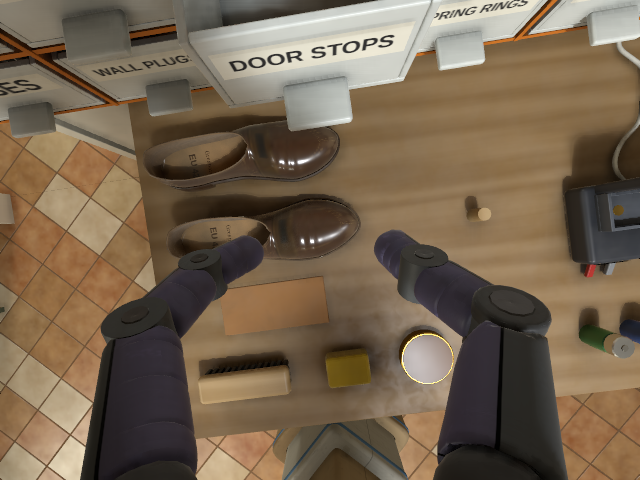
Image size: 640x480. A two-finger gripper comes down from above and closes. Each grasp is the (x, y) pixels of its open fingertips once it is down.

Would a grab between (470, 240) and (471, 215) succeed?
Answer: No

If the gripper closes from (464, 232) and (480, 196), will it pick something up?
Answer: Yes

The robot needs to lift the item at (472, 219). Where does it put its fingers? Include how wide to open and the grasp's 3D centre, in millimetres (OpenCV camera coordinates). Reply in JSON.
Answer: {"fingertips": [[473, 203], [476, 228]], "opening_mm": 41, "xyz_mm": [252, -39, 473]}

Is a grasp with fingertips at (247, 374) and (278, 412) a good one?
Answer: No

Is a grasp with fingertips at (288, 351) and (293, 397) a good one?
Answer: No

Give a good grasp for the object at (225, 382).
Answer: [[243, 354], [245, 401]]

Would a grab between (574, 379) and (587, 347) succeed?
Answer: No

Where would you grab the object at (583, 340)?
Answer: [[597, 356], [611, 324]]

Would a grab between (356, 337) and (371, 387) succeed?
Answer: Yes

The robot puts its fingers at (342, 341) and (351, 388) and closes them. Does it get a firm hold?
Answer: Yes

